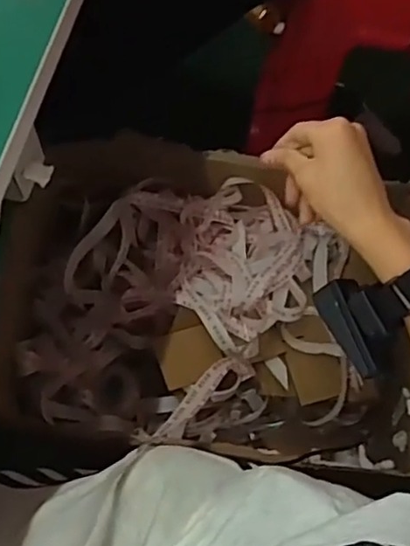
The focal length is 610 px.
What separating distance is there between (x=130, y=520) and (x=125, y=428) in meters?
0.33

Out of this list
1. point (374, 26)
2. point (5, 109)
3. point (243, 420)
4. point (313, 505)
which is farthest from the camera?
point (243, 420)

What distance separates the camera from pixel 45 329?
82.5cm

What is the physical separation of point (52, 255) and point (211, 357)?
29.4cm

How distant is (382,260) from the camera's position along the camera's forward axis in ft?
1.37

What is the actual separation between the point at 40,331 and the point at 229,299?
0.857 feet

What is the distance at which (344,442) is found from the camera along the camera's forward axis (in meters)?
0.87

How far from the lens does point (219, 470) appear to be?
485 millimetres

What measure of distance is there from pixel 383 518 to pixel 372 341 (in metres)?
0.11

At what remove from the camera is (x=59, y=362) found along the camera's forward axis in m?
0.80

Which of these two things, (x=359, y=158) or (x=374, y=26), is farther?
(x=374, y=26)

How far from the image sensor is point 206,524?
1.372ft

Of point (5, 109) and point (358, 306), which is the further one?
point (358, 306)

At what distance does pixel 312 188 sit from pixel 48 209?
51.2 centimetres

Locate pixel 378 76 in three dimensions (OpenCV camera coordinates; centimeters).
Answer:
(34.9, -39.7, 122.8)

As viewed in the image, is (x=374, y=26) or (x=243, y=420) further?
(x=243, y=420)

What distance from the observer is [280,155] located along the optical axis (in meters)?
0.47

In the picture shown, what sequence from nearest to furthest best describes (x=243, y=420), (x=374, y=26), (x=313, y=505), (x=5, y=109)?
(x=5, y=109) → (x=313, y=505) → (x=374, y=26) → (x=243, y=420)

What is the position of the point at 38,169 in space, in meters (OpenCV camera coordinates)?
(-0.117, -0.074, 0.428)

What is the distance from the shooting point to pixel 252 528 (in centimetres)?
40.0

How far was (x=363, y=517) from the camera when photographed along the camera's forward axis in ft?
1.26

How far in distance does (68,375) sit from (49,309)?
9.3 cm

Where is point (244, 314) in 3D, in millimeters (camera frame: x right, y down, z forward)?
(53, 55, 823)
